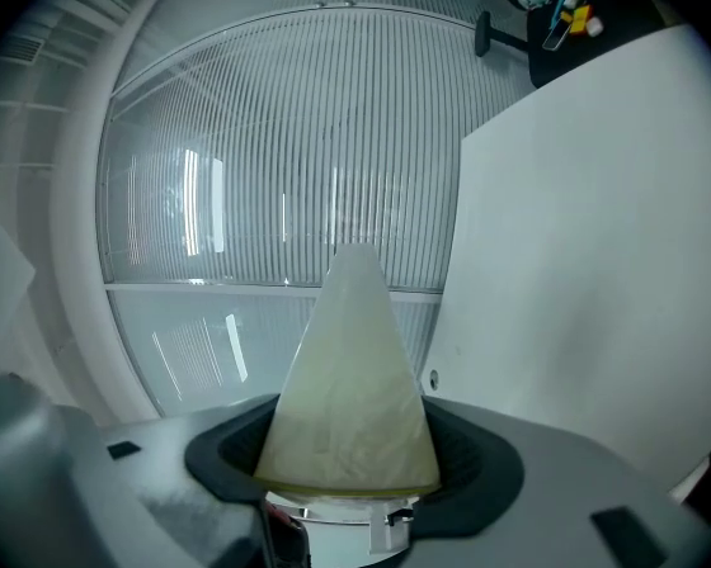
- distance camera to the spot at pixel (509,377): 247 mm.
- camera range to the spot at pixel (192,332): 617 mm.
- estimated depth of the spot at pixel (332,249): 547 mm.
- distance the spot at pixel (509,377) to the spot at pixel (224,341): 848 mm.
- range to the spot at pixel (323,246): 544 mm.
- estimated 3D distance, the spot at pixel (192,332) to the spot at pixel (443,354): 919 mm.
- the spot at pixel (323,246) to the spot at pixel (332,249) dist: 27 mm.
